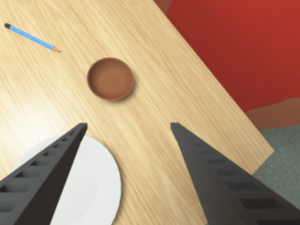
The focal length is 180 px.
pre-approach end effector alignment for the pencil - 20.4 centimeters to the left, then 5.7 centimeters up
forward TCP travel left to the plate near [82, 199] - 13.1 centimeters
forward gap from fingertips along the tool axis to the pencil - 28.3 centimeters
